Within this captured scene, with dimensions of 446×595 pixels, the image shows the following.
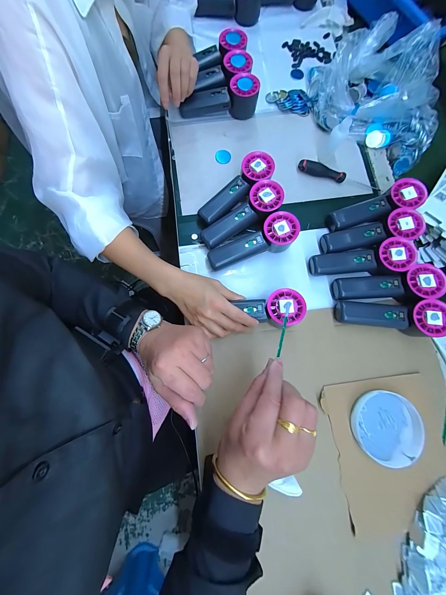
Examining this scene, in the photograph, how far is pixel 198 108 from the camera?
43.6 centimetres

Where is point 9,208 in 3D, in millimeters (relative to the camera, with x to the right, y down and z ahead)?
(-1116, -469, 1106)

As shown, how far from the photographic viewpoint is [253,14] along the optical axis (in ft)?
1.619

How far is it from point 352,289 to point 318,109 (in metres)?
0.380

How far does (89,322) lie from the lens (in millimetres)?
334

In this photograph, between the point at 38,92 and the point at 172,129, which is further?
the point at 172,129

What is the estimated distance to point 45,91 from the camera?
0.252 m

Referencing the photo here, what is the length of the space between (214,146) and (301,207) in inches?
8.44

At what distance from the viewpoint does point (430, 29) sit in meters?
0.395

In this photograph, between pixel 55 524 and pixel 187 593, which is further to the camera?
pixel 187 593

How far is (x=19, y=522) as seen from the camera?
15.5 centimetres

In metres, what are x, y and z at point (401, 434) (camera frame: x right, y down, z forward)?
(0.275, 0.209, 0.386)

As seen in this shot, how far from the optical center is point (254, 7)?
487 millimetres

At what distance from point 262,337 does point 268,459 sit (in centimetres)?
19.3

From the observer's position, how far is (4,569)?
14.2 cm

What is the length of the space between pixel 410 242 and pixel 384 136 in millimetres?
249

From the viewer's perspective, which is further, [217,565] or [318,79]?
[318,79]

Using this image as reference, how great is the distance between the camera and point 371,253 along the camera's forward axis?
1.301 ft

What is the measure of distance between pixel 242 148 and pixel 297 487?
1.873ft

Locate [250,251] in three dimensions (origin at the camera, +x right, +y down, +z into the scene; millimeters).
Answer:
(45, -80, 385)

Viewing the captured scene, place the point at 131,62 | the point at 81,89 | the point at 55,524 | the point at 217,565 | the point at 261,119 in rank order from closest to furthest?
the point at 55,524, the point at 217,565, the point at 81,89, the point at 131,62, the point at 261,119

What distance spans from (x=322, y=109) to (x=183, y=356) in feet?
1.808

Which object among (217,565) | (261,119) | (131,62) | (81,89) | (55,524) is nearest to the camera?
(55,524)
